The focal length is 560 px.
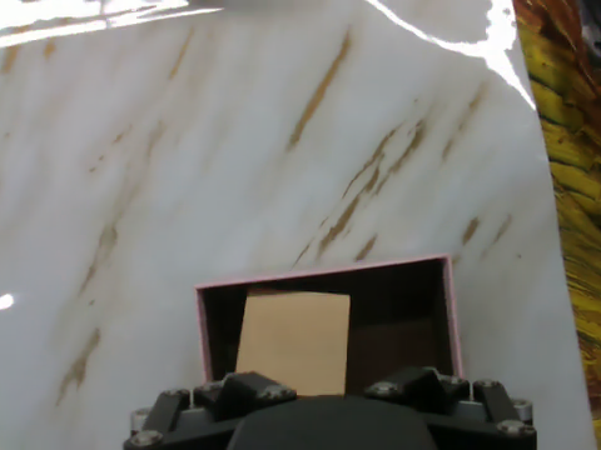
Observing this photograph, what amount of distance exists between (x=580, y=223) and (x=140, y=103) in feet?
1.007

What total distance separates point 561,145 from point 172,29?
0.276 meters

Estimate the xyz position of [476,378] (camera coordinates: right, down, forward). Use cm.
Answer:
(12.0, 10.4, 37.9)

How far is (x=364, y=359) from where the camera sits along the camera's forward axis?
38.0 cm

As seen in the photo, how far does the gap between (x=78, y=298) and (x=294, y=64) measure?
0.700 ft

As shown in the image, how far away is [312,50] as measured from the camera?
15.18 inches

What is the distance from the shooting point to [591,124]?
1.186 feet

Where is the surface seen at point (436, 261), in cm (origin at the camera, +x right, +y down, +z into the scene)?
(8.0, 2.2, 33.0)

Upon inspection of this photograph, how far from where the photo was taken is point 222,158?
387 mm

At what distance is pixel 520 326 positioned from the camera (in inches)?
14.90

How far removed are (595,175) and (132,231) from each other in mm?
313

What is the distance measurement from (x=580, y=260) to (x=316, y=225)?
0.594 ft

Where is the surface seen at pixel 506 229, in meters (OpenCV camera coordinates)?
(0.141, 0.003, 0.379)

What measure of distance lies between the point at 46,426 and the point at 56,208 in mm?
145

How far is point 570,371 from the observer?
1.236ft

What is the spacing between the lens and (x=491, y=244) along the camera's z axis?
1.246 ft

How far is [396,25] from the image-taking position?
0.384 m

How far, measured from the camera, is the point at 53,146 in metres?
0.391
